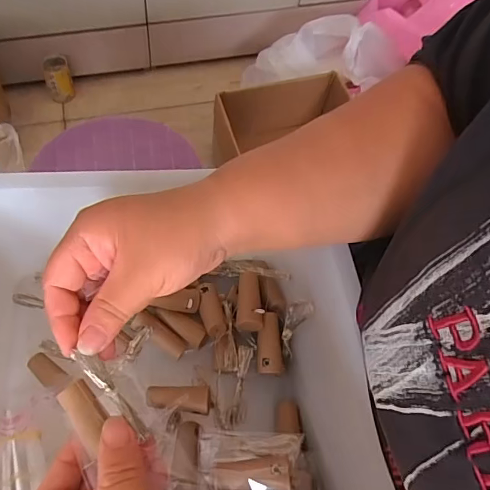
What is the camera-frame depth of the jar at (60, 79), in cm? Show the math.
Opposite edges: (53, 55), (64, 103)
Real span across the view ≈ 12.5 cm
Span in the image = sqrt((64 - 53)^2 + (103 - 55)^2) = 49 px
Focal length ≈ 430 px
Distance from the camera = focal length * real span / span in the image = 430 * 12.5 / 49 = 109.7 cm
